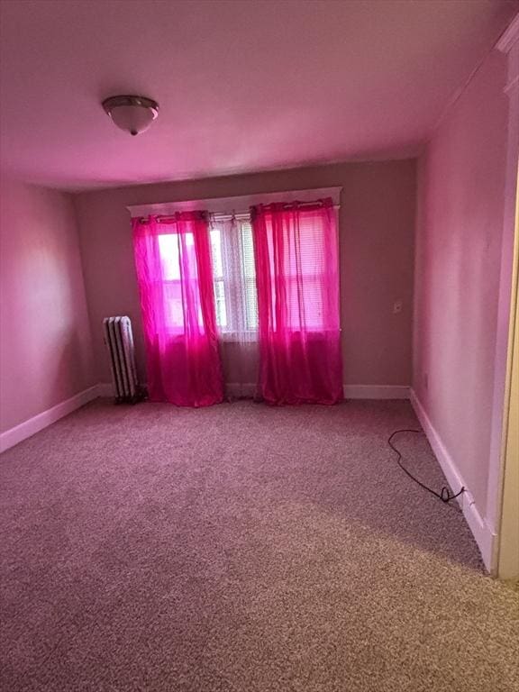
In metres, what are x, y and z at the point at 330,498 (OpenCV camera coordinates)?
(0.43, 0.93, 2.37)

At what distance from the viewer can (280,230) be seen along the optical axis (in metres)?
3.70

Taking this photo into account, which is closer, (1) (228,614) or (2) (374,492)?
(1) (228,614)

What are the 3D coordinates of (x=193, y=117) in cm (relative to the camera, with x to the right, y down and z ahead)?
(-39, -134, 227)

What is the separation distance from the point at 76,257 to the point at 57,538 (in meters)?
3.10

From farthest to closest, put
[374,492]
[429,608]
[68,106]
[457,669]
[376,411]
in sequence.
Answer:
[376,411] > [374,492] > [68,106] > [429,608] > [457,669]

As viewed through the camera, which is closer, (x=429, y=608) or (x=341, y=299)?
(x=429, y=608)

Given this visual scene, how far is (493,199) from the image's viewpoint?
5.60 ft

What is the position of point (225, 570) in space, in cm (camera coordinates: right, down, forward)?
(-16, 107, 185)

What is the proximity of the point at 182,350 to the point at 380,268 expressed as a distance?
86.7 inches

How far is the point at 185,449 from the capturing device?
3.13 m

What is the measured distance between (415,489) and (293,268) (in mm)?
2229

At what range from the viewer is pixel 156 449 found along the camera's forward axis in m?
3.16

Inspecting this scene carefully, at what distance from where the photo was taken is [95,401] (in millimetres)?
4449

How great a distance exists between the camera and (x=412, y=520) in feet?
7.00

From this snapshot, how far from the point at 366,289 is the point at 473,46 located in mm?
2282

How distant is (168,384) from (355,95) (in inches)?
124

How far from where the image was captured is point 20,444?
3389 mm

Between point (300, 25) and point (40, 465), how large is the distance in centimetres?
321

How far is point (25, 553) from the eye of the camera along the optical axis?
80.2 inches

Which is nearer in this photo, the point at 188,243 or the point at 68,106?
the point at 68,106

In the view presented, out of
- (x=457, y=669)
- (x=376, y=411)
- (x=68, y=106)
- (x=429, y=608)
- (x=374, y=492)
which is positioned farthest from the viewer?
(x=376, y=411)

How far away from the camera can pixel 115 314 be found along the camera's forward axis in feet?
14.5
